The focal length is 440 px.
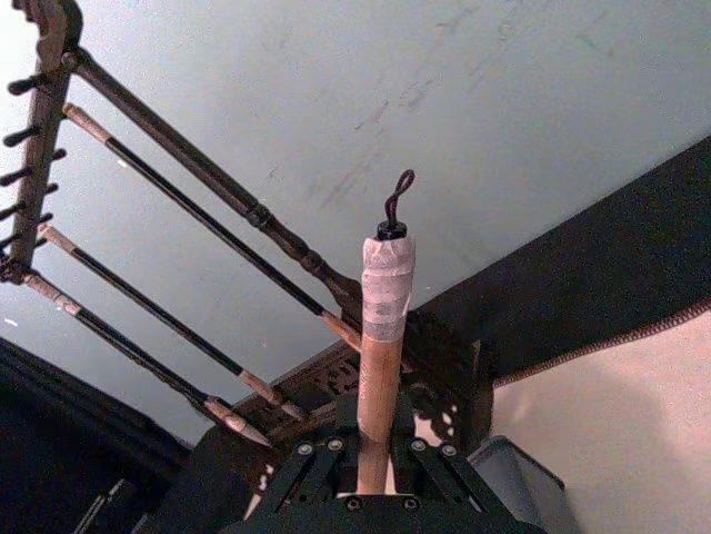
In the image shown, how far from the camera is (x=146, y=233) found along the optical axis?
574 millimetres

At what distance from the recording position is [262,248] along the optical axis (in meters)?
0.526

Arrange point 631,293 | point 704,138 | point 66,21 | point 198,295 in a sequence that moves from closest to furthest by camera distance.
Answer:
1. point 66,21
2. point 631,293
3. point 704,138
4. point 198,295

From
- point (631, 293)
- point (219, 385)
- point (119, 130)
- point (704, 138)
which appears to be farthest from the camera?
point (219, 385)

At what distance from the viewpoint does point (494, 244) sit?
0.421 meters

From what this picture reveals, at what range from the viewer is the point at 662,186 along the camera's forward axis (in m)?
0.308

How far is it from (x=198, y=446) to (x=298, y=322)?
1.633ft

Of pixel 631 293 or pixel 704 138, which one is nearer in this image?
pixel 631 293

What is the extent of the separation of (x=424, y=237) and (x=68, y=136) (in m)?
0.423

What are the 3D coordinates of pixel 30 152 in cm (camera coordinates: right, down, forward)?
(-20.3, -7.2, 27.3)

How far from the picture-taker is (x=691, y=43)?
280 mm

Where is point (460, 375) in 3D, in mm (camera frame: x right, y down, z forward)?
(73, 73, 295)

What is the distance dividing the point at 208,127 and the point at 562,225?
13.59 inches

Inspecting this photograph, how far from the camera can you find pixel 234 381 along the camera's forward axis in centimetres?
76.7

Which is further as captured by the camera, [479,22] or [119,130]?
[119,130]

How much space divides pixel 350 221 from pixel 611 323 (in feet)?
0.863

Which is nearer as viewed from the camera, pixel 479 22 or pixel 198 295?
pixel 479 22

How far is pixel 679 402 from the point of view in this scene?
0.204m

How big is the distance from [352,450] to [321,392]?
0.219 m

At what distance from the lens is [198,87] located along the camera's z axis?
16.04 inches

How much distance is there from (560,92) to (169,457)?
3.475 feet

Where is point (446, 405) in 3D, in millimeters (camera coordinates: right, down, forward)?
(59, 87, 275)

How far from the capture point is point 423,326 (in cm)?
29.5
